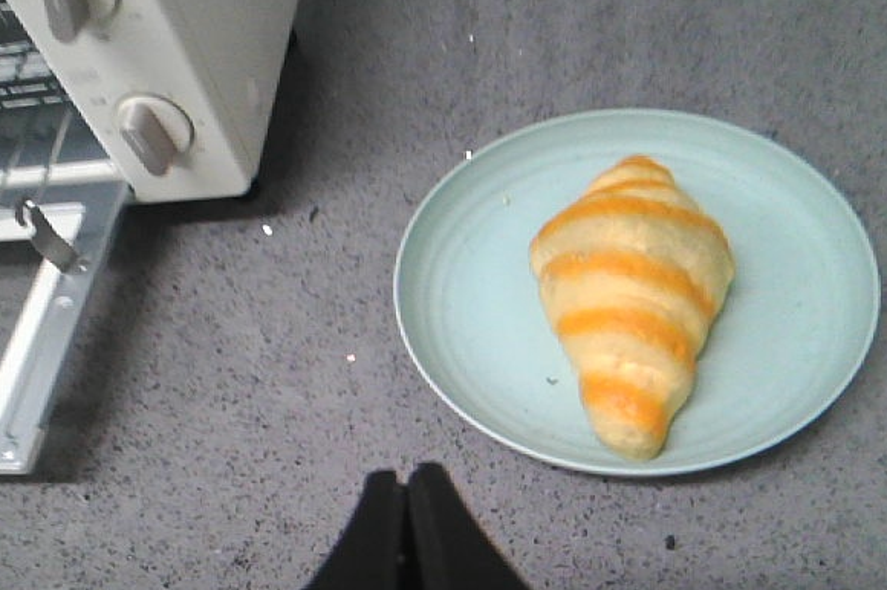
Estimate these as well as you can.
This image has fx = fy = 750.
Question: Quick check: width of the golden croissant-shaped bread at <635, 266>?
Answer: 7.9 centimetres

